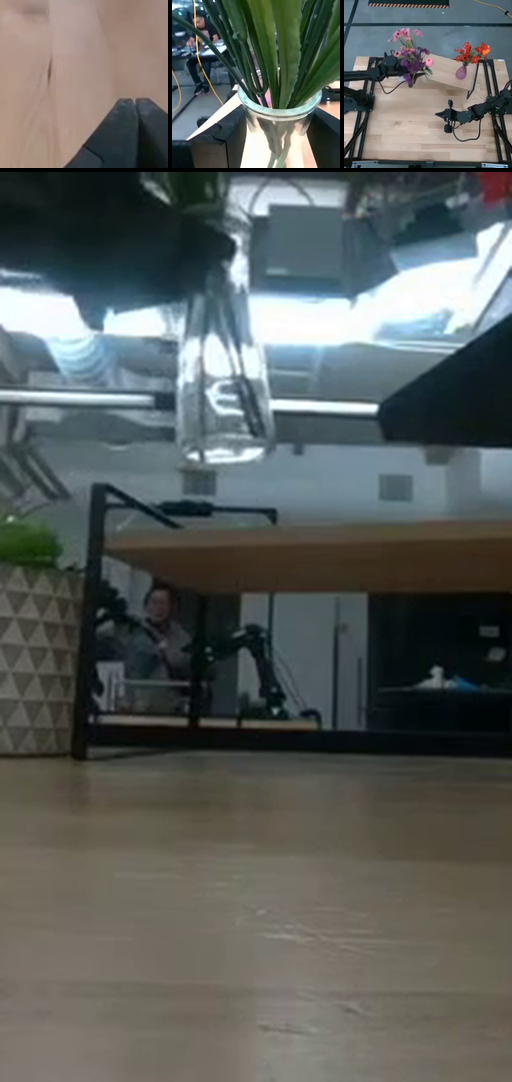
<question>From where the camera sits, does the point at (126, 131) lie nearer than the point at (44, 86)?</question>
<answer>yep</answer>
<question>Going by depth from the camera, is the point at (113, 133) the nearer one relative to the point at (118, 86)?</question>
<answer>yep</answer>
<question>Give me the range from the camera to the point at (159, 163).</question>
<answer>7.7 centimeters</answer>
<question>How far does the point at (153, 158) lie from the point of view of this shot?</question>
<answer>8.1 centimeters</answer>
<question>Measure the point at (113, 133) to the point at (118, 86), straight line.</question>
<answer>22.1 centimeters</answer>
